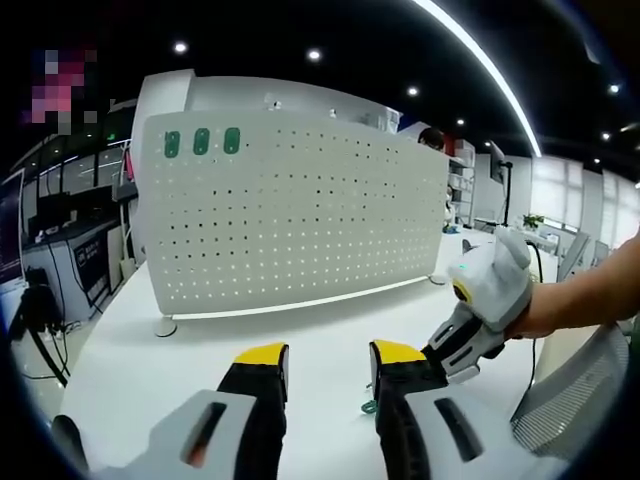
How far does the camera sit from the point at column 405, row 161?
around 43.5 cm
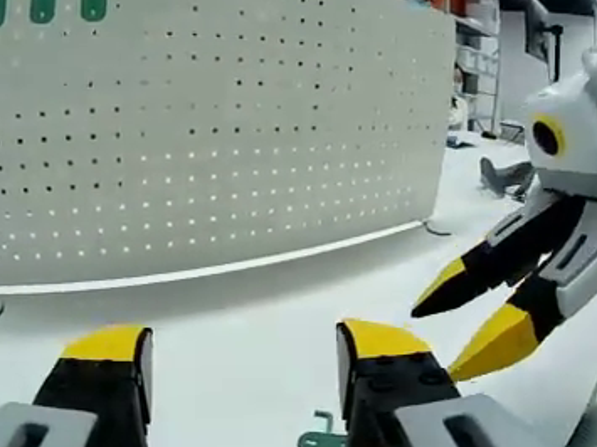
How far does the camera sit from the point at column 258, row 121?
around 38.3 cm
